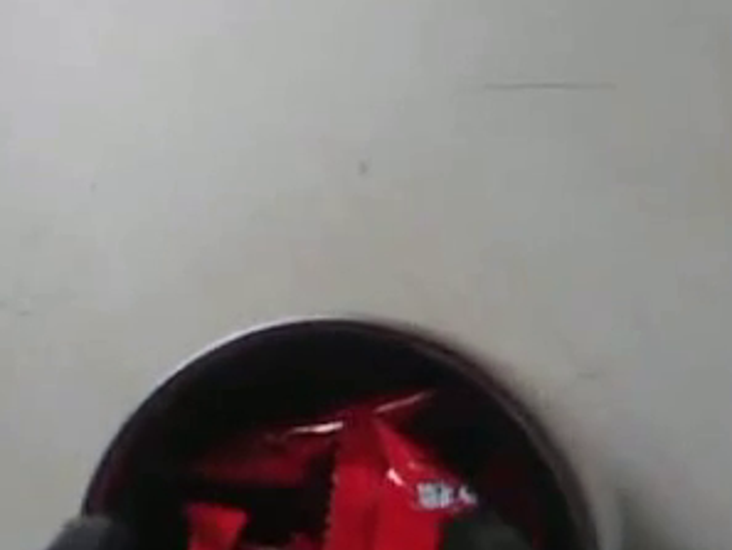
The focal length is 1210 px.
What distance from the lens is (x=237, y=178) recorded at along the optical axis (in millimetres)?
240

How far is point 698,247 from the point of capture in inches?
8.75

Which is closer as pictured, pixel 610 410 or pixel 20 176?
pixel 610 410

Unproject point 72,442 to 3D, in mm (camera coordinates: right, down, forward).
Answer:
(-58, 33, 237)

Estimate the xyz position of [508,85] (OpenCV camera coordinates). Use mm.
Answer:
(27, -36, 234)

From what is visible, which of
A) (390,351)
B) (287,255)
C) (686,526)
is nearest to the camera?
(390,351)

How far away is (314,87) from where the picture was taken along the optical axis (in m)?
0.240

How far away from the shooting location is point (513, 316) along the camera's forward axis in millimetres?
226

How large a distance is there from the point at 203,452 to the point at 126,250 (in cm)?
8.3

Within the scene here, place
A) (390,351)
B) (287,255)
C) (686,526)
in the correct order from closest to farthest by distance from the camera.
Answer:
(390,351)
(686,526)
(287,255)

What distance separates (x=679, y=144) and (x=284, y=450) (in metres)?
0.101

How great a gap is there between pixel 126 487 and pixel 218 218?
0.089m

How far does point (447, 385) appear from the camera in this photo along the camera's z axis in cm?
16.2

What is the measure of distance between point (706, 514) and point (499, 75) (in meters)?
0.088

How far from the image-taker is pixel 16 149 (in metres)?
0.250

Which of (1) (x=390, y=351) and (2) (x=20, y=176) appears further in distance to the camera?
(2) (x=20, y=176)

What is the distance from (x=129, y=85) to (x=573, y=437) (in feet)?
0.370

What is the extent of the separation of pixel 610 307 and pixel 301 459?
3.12 inches

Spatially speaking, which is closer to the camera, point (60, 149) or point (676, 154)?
point (676, 154)

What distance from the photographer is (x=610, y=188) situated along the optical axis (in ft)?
0.743

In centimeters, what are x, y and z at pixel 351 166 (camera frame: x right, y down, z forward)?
(-0.3, -2.1, 23.6)

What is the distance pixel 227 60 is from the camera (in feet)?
0.802

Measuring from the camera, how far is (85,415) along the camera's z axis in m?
0.238
